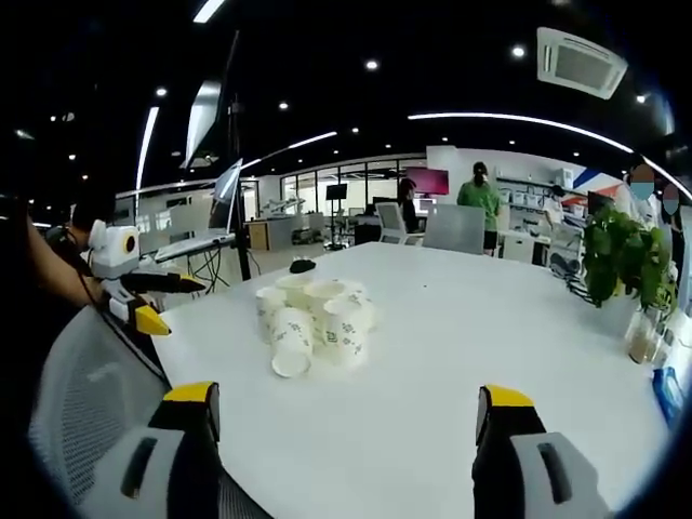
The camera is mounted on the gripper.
Query: Compute the depth of the tipped cup located at (290,348) in camera coordinates. I need it in m. No need to be exact. Return JSON.
Result: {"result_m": 0.3}
Query: closest to cam between the spot at (439,176) and the spot at (163,217)? Return JSON.
Result: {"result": "spot at (439,176)"}
Query: please estimate depth for the spot at (376,325)
I need it in m. No need to be exact. Return JSON.
Result: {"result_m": 0.4}
Query: Which is farther from the spot the photo was taken from, the spot at (160,239) or the spot at (387,350)? Return JSON.
Result: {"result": "spot at (160,239)"}
Query: Is it the case that the spot at (494,193) is closer to the camera than the spot at (243,288)? Return JSON.
Result: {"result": false}
Query: How far do you reckon the tipped cup located at (290,348) is from the spot at (160,239)? I need it in m. No need to be exact. Return JSON.
Result: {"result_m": 6.1}
